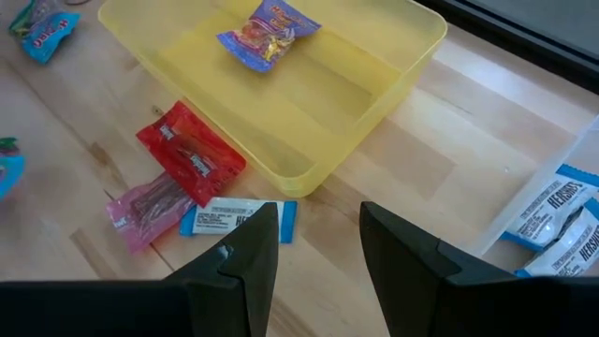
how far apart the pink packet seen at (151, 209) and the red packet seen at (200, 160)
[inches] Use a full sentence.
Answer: The distance separating the pink packet seen at (151, 209) and the red packet seen at (200, 160) is roughly 2.2in.
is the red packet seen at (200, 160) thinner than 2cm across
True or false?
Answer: false
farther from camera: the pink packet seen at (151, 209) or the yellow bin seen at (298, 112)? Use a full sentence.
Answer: Out of the pink packet seen at (151, 209) and the yellow bin seen at (298, 112), the one further from the camera is the yellow bin.
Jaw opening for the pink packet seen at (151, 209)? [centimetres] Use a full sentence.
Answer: Edge to edge, the pink packet seen at (151, 209) spans 5.9cm.
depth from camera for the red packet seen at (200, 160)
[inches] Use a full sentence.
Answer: The distance from the camera to the red packet seen at (200, 160) is 10.2in.
